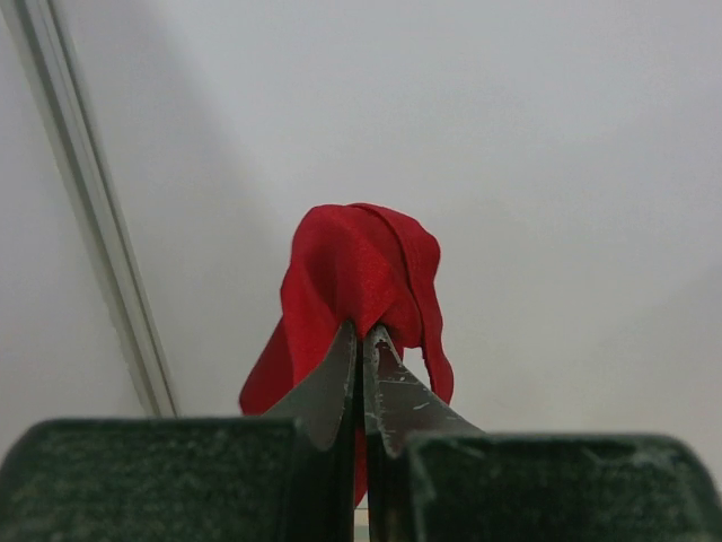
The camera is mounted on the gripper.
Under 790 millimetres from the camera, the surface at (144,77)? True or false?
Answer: True.
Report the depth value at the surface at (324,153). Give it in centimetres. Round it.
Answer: Approx. 46 centimetres.
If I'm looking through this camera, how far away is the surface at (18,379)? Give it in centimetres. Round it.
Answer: Approx. 38 centimetres.
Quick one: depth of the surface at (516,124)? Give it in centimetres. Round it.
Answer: Approx. 45 centimetres.
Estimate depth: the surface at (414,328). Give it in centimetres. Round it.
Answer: Approx. 14 centimetres.
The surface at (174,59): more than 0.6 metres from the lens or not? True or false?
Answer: False.
